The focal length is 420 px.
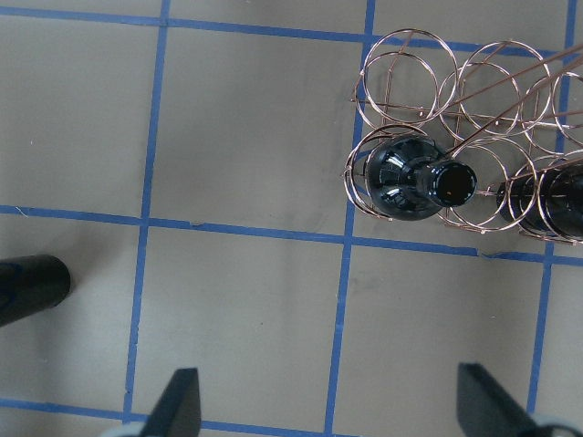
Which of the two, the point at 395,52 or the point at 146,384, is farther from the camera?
the point at 146,384

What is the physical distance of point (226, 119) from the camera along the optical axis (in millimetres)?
503

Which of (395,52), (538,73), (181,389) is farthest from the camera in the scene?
(538,73)

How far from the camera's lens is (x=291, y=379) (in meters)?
0.508

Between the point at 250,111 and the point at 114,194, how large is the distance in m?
0.191

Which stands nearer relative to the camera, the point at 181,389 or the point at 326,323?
the point at 181,389

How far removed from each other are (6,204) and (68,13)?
0.242 metres

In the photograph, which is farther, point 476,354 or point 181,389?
point 476,354

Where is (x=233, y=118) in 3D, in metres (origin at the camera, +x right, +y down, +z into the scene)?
(-0.069, -0.119, 0.502)

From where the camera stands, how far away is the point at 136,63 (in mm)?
504

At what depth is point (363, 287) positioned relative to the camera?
0.503 meters

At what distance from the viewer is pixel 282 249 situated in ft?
1.655

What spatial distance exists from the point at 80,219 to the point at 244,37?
292mm

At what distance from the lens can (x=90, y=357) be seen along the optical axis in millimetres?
516

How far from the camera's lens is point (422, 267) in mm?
500

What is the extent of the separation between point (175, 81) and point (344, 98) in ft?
0.657

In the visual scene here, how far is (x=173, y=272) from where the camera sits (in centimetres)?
51.0

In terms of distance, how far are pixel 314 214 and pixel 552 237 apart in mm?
258

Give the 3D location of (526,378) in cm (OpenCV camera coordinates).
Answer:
(27.9, 19.0, 50.0)

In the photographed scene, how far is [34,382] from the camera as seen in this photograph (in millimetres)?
519

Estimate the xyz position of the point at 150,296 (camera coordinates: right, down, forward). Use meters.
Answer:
(-0.170, 0.094, 0.511)

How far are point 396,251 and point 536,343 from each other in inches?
7.83

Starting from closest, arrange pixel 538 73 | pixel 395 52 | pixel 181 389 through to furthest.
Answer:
pixel 181 389 → pixel 395 52 → pixel 538 73
